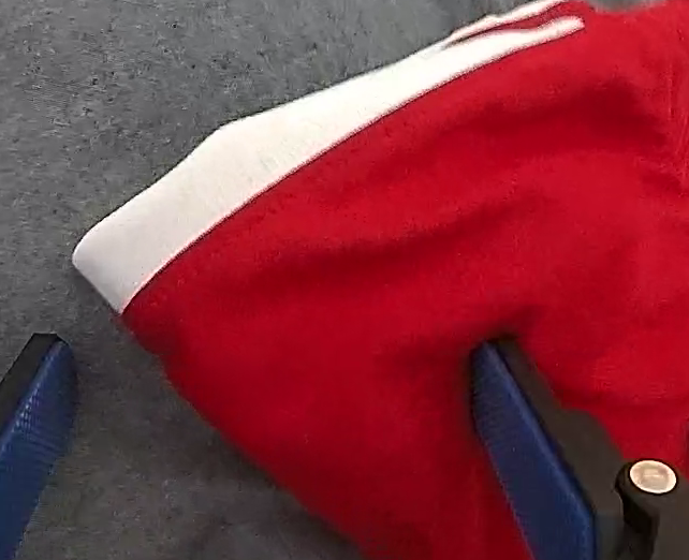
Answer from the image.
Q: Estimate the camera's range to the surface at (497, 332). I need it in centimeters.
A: 11.6 centimeters.
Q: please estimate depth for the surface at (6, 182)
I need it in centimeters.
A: 10.9 centimeters.
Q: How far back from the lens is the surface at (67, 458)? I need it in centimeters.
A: 10.4 centimeters.
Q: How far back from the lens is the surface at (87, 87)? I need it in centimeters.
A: 12.0 centimeters.
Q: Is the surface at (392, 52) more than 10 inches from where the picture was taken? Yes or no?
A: No.
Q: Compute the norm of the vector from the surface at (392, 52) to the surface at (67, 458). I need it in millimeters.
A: 116 millimeters.
